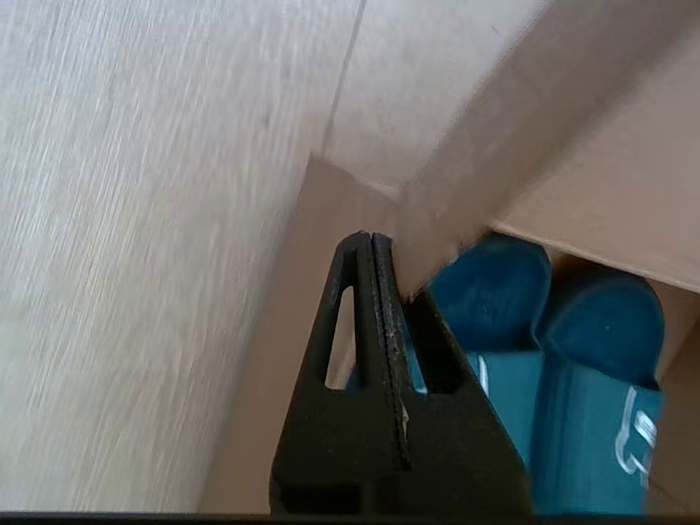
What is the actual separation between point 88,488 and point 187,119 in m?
0.23

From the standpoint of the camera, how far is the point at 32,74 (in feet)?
0.79

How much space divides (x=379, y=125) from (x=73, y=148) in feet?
0.60

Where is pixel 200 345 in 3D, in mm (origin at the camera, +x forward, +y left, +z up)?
(293, 94, -52)

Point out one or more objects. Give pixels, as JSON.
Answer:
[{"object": "shoes", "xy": [496, 291]}]

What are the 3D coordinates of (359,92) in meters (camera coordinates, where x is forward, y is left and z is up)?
(0.305, -0.006, 0.108)

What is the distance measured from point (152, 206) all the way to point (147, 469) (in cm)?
16.8

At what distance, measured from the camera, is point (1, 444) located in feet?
0.86

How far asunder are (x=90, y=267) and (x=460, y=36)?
0.28 metres

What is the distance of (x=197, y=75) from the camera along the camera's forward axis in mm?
268

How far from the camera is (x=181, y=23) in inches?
10.34

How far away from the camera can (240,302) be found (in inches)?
11.70

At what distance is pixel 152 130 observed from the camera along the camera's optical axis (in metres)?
0.26

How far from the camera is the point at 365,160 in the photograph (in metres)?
0.31

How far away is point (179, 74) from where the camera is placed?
0.869ft
